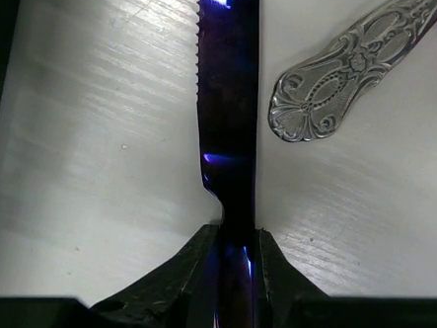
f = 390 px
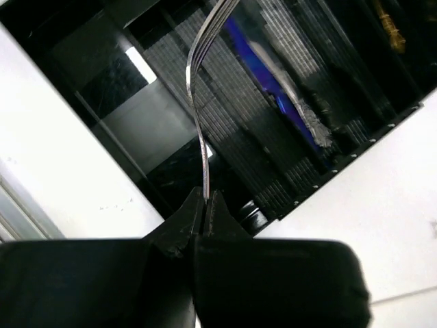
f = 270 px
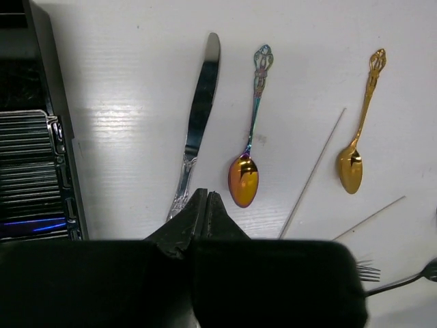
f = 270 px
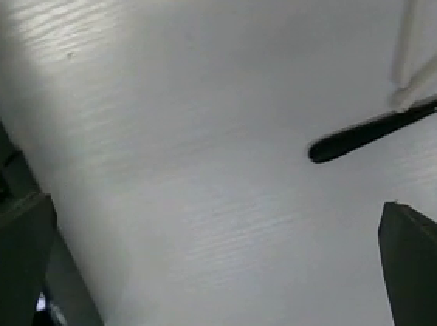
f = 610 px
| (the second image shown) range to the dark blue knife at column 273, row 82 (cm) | 31.3 |
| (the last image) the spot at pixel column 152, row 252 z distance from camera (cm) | 31.2 |
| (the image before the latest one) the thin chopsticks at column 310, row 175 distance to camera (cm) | 31.1 |
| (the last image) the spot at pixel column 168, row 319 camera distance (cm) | 32.4 |
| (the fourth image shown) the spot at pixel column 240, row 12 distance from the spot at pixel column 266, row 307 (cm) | 15.4 |
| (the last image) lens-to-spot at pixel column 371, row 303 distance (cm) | 32.5 |
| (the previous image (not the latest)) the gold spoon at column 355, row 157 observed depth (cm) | 30.7 |
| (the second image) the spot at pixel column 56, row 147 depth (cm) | 30.2 |
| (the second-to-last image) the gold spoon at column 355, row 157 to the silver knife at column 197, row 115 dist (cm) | 18.7 |
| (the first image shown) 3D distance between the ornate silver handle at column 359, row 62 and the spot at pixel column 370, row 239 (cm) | 6.8 |
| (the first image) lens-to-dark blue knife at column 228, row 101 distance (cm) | 13.0 |
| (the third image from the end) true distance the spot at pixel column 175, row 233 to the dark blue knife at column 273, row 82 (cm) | 26.7 |
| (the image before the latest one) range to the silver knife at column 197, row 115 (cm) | 26.6 |
